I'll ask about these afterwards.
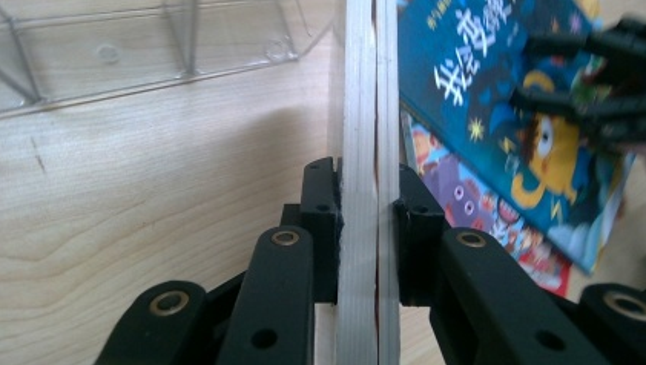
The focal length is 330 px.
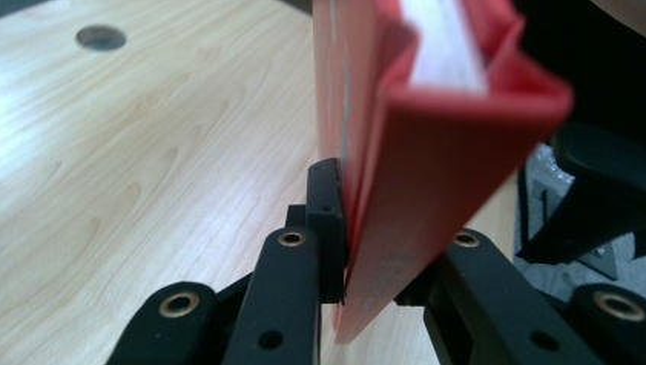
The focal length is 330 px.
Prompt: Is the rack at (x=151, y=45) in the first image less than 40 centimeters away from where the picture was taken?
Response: Yes

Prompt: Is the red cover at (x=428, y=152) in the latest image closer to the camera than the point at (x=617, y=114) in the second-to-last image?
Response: Yes

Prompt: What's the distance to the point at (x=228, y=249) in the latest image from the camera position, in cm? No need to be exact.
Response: Approx. 28 centimeters

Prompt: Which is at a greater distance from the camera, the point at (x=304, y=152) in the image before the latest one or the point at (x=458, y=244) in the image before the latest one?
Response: The point at (x=304, y=152) in the image before the latest one

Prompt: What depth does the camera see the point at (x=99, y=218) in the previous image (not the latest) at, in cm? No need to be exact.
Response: Approx. 19 centimeters

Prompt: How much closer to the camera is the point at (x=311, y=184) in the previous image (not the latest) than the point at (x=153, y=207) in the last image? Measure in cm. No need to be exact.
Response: 19 centimeters

